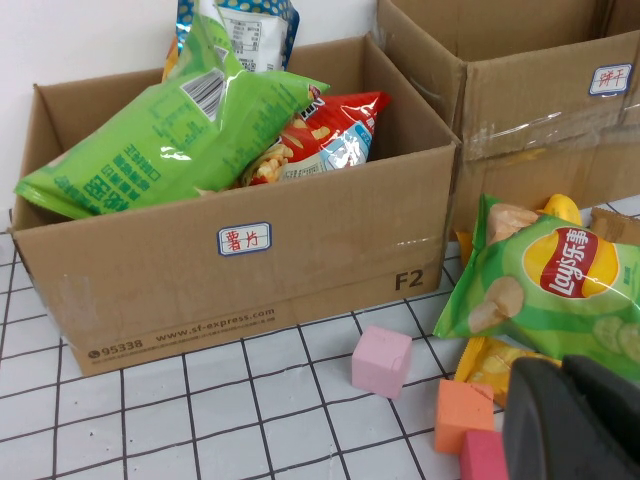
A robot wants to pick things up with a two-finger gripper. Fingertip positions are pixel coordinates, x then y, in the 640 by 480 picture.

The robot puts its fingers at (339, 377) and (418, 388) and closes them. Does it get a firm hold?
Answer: Yes

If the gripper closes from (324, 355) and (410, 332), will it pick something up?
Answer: No

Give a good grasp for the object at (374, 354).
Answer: [[344, 359], [421, 378]]

